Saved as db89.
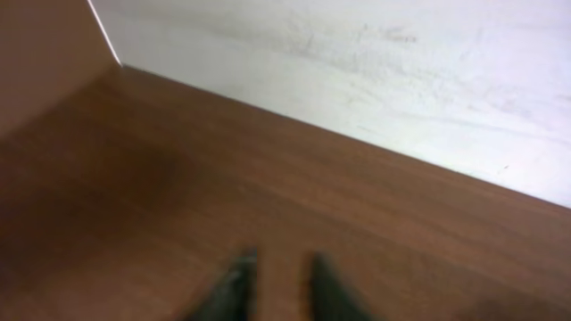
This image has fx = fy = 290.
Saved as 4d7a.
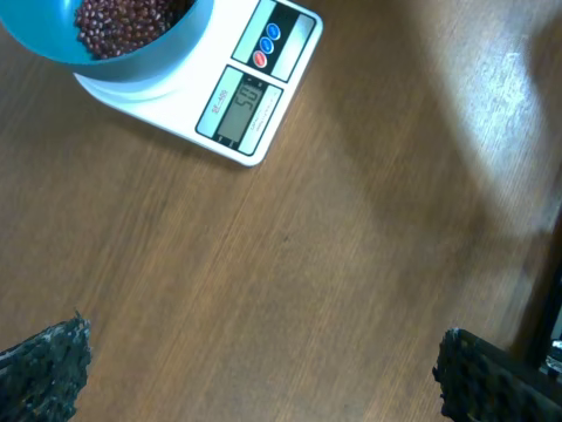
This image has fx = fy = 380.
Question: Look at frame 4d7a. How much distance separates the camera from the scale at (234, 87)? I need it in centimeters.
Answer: 33.2 cm

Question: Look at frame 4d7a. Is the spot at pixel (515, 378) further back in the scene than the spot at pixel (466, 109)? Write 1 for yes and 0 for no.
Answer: 0

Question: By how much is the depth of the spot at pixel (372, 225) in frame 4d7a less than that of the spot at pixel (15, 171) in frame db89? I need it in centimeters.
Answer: 8.3 cm

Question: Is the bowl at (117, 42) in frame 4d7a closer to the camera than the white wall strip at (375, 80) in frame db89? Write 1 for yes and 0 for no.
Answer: 1

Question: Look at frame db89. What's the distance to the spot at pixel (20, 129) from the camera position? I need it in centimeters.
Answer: 46.3 cm

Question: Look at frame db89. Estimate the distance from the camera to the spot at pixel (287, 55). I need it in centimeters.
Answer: 41.9 cm

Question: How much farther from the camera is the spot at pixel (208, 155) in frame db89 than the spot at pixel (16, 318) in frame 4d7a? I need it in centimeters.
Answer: 11.0 cm

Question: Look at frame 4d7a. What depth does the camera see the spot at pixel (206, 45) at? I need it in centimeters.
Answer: 33.0 cm

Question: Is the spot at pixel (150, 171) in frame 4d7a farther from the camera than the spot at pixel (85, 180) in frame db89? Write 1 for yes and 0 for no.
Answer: 0

